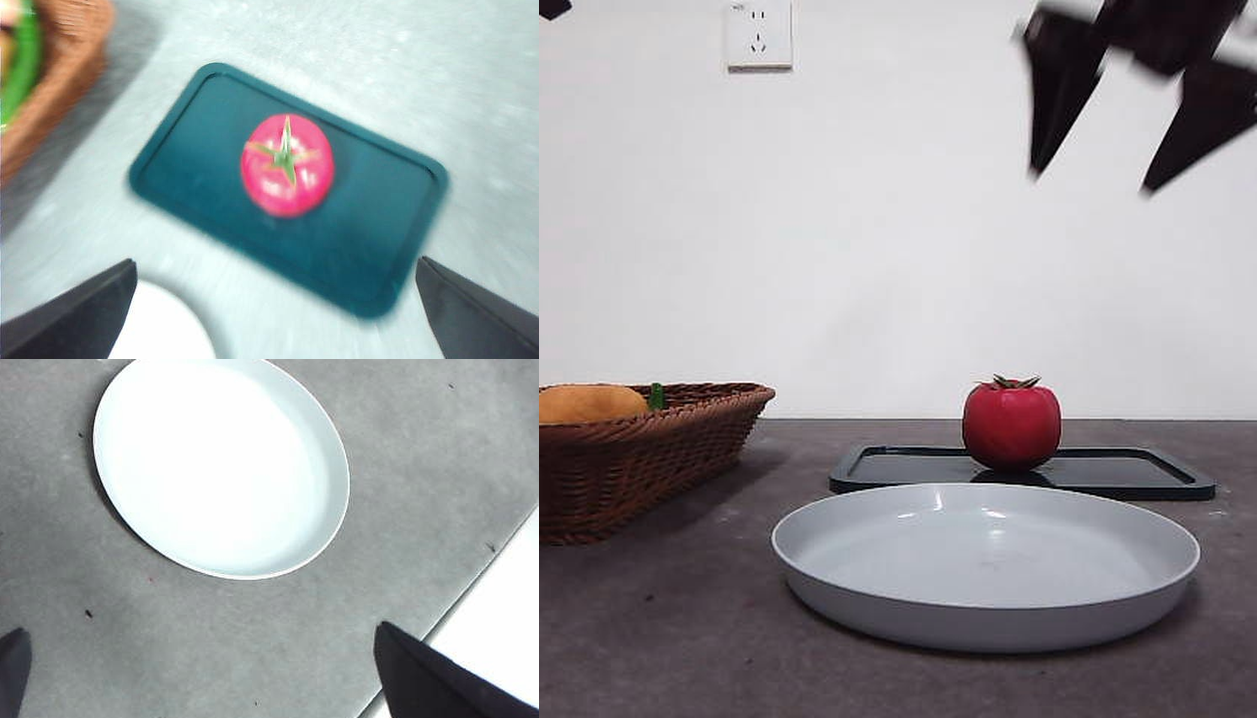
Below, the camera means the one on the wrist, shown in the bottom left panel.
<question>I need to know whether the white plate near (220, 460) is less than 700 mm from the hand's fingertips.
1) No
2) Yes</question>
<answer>2</answer>
